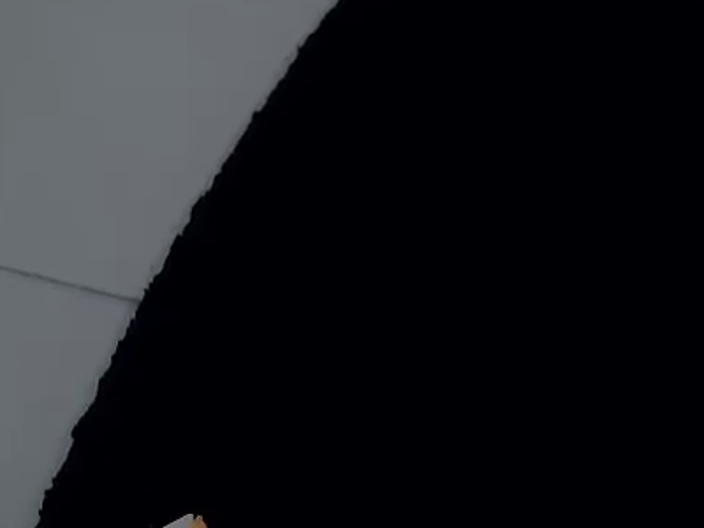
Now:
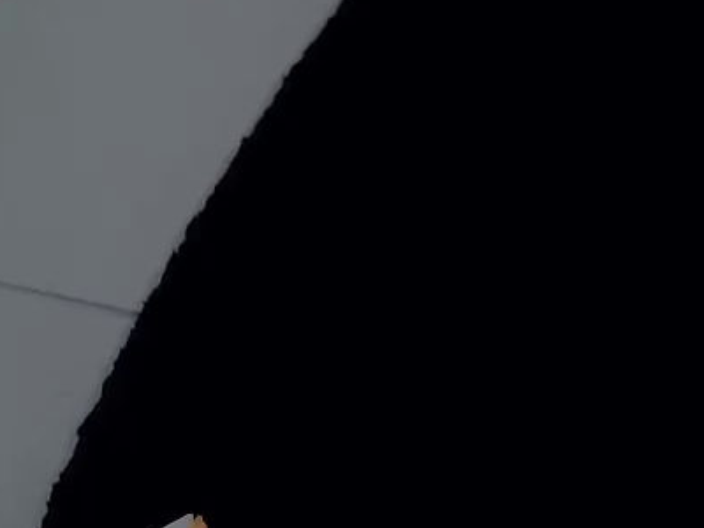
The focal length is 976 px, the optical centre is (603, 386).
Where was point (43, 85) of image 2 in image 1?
[44, 58]
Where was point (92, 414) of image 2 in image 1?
[87, 415]
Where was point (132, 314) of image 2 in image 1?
[133, 301]
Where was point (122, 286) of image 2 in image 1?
[122, 272]
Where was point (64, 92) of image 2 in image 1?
[66, 65]
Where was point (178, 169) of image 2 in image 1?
[184, 149]
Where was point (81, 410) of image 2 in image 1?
[76, 410]
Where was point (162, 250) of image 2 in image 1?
[166, 231]
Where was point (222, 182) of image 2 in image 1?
[231, 163]
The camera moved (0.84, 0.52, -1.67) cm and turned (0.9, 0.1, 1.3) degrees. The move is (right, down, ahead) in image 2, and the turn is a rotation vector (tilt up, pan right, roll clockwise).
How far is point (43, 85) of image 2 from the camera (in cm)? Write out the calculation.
In image 1: (44, 58)
Lens distortion: too large to triangulate
Estimated depth ≈ 30.9 cm
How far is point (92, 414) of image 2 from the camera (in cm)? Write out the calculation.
In image 1: (87, 415)
Lens distortion: too large to triangulate
Estimated depth ≈ 21.9 cm
